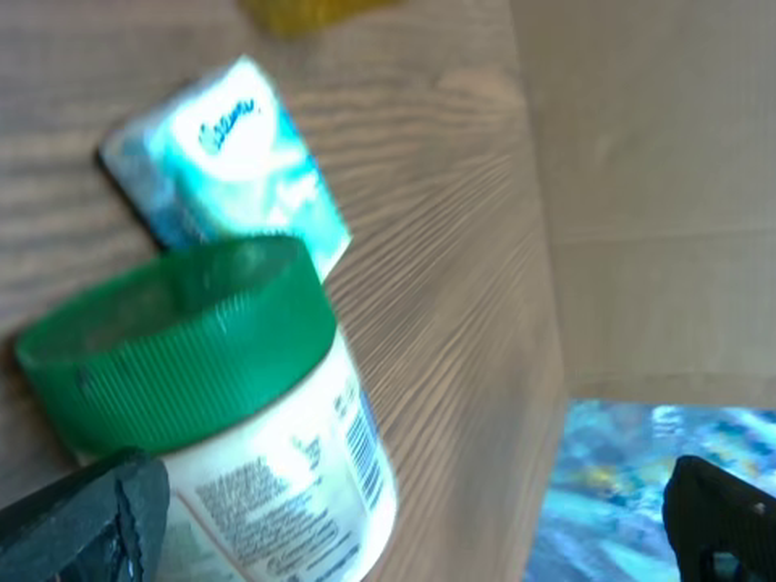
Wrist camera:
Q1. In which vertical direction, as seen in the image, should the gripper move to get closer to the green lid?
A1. up

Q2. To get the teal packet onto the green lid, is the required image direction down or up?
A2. down

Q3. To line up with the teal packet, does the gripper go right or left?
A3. left

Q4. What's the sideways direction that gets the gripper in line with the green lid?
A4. left

